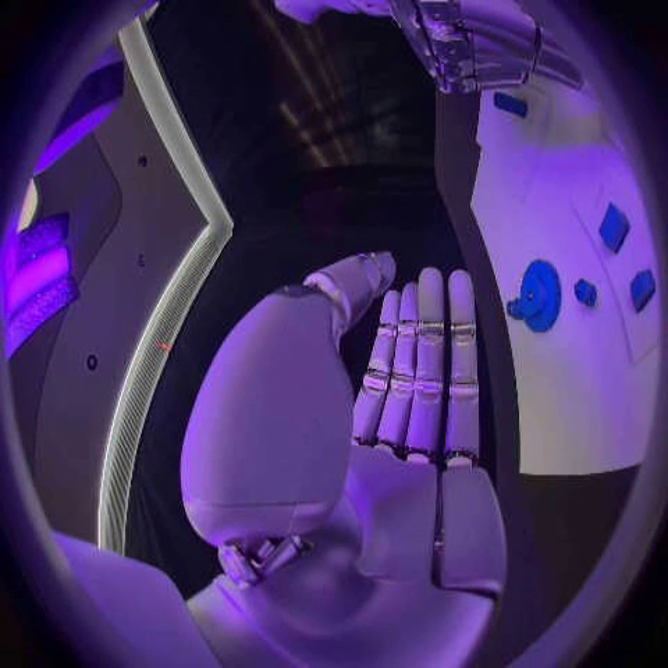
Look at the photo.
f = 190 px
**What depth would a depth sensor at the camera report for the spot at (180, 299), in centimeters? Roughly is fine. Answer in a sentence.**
From the viewpoint of this photo, the spot at (180, 299) is 111 cm away.

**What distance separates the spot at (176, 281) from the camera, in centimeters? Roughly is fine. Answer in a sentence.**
Seen from the camera, the spot at (176, 281) lies at a depth of 107 cm.

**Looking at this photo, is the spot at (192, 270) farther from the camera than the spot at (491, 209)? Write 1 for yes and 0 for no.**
1

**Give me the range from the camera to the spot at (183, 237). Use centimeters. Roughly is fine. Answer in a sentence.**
The depth of the spot at (183, 237) is 105 cm.

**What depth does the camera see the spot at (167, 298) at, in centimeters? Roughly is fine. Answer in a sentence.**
The spot at (167, 298) sits 103 cm from the camera.

